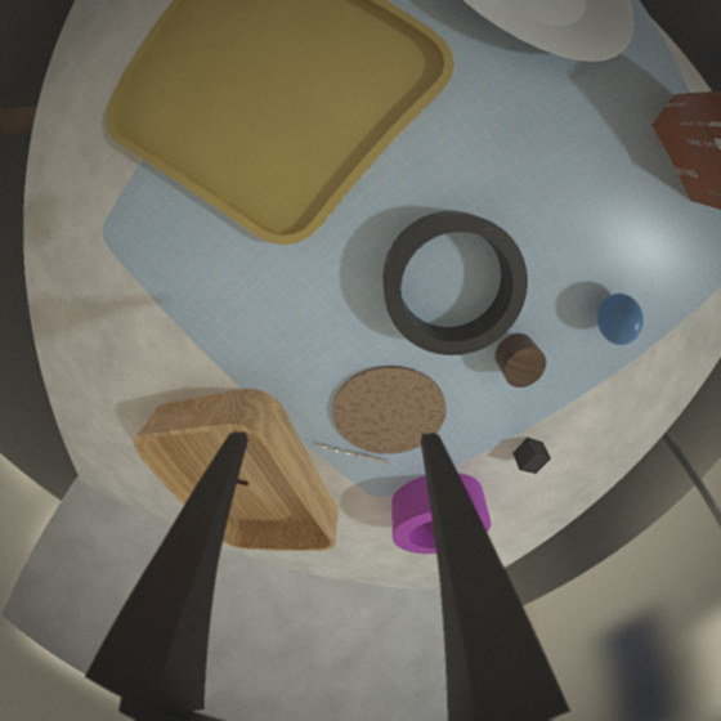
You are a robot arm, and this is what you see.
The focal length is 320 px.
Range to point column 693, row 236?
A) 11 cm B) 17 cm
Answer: B) 17 cm
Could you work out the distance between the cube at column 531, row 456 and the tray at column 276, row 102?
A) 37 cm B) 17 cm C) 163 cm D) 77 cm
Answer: A) 37 cm
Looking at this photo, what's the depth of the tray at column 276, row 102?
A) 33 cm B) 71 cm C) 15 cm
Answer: C) 15 cm
